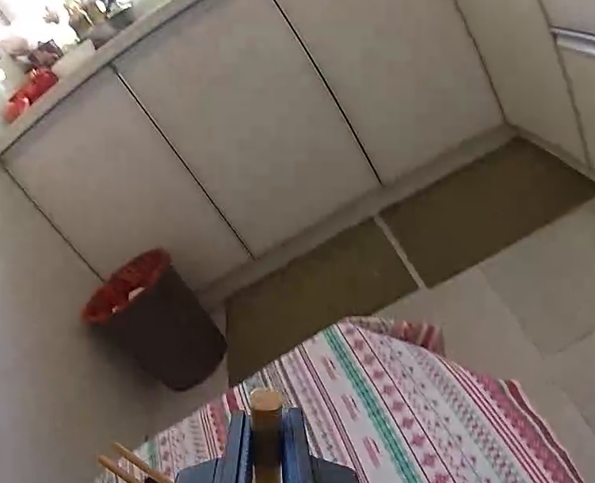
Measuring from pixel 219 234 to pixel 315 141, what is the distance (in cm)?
35.2

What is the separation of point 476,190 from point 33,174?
1.14 meters

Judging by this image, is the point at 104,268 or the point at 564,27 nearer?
the point at 564,27

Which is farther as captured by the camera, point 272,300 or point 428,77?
point 272,300

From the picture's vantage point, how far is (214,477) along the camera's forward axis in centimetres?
8.9

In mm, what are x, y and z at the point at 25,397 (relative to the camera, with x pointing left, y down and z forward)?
(520, 287, 795)

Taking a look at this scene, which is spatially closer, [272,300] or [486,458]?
[486,458]

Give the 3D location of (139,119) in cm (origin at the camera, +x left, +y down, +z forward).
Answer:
(37.3, -30.1, 111.2)

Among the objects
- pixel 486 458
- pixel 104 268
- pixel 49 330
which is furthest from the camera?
pixel 104 268

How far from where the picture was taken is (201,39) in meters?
1.05

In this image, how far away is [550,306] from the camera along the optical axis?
0.81m

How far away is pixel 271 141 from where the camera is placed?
1.19 m

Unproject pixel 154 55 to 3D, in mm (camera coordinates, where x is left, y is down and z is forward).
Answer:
(321, -440, 1047)

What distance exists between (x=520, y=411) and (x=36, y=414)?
82.7 cm

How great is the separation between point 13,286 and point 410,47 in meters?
1.07

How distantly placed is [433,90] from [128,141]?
76.6 centimetres

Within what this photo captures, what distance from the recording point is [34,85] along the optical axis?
45.26 inches

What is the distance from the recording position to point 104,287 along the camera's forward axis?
119.0 cm

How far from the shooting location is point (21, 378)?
32.07 inches

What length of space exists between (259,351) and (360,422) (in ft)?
2.15

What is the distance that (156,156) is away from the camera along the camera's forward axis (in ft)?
3.81

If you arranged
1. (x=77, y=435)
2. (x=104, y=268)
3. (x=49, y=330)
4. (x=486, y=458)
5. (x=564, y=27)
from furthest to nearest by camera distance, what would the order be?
1. (x=104, y=268)
2. (x=49, y=330)
3. (x=77, y=435)
4. (x=564, y=27)
5. (x=486, y=458)

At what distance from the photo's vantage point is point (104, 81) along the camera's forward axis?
1.05 metres
